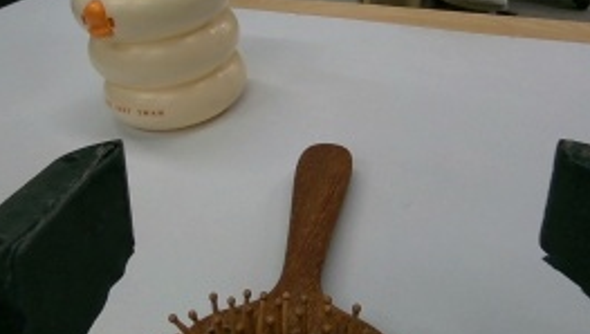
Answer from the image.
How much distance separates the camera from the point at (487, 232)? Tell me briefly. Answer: Looks like 9.1 in.
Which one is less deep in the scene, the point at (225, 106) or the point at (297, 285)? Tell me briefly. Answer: The point at (297, 285), I think.
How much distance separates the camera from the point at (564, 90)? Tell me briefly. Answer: 12.6 in from the camera.
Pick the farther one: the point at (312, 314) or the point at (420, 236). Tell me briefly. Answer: The point at (420, 236).
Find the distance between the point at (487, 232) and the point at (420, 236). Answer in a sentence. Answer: That's roughly 1.2 in.
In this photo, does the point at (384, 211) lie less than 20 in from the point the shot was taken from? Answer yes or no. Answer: Yes
